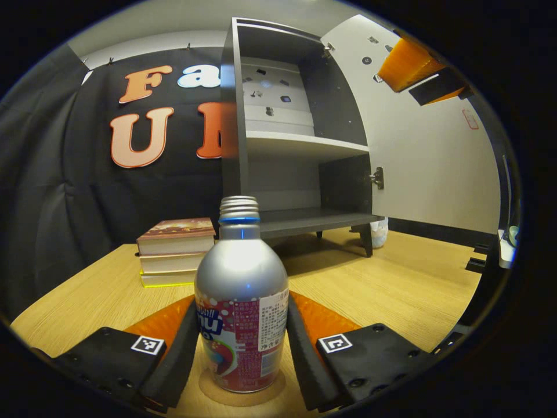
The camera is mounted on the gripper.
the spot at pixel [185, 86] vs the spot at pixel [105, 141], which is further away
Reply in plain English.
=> The farther one is the spot at pixel [185, 86].
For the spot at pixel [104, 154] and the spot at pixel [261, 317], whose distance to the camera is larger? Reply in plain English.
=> The spot at pixel [104, 154] is further.
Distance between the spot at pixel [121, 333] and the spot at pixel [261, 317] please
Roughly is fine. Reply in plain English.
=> Straight line: 3 inches.
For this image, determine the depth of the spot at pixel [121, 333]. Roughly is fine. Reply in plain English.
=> Close to 2 inches.
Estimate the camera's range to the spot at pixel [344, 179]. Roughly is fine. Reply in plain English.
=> Approximately 22 inches.
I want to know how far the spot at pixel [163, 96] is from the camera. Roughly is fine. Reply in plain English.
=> Around 23 inches.
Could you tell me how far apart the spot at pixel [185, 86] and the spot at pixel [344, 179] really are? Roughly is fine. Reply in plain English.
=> The distance is about 33 inches.
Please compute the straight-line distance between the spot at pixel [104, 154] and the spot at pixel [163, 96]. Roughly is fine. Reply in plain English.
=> The distance is about 16 inches.
